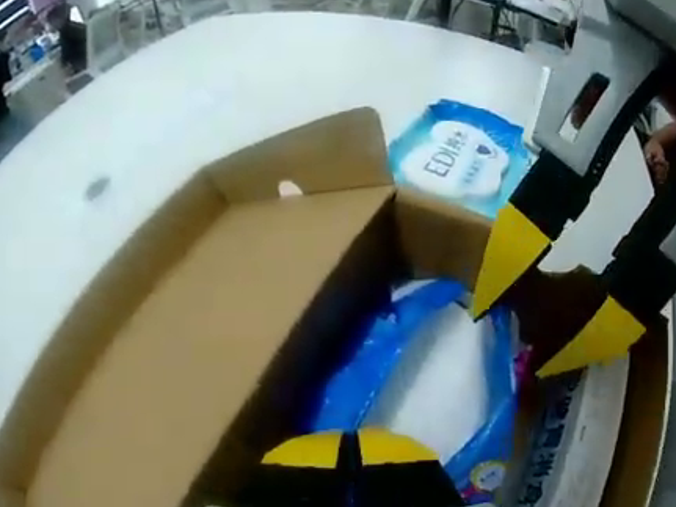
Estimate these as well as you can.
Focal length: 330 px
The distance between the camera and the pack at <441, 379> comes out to 0.142 m.
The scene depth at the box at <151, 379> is 0.127 m.
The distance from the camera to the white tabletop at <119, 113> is 0.432 m.
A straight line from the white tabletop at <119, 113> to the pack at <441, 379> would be 0.587 m long.
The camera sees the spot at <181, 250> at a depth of 0.220 m.
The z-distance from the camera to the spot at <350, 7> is 3.380 m.
